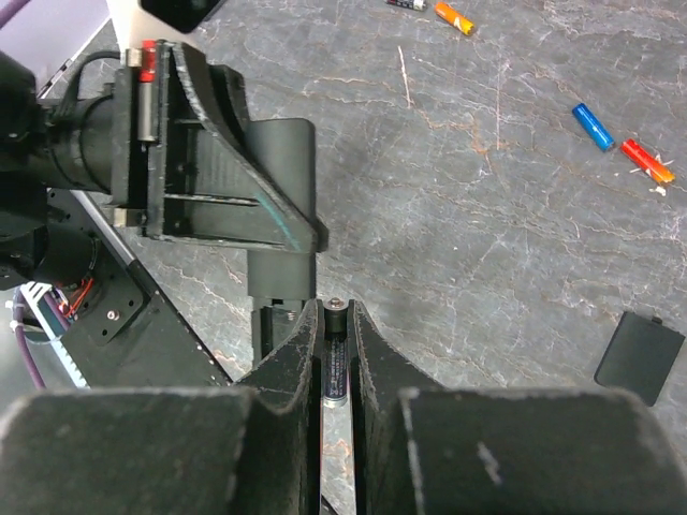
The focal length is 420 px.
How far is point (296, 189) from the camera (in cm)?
21.6
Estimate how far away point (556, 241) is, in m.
0.33
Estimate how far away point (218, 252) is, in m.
0.41
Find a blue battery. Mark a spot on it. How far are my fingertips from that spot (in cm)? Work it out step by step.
Where the fingertips would meet: at (335, 309), depth ~ 14.9 cm
Blue battery: at (585, 117), depth ~ 33.0 cm
Forward = object depth - fingertip depth = 33.0 - 14.9 = 18.1 cm
Right of the fingertips ~ 19.6 cm
Down from the fingertips ~ -13.0 cm
Distance = sqrt(forward**2 + right**2 + down**2) = sqrt(18.1**2 + 19.6**2 + (-13.0)**2) = 29.7 cm
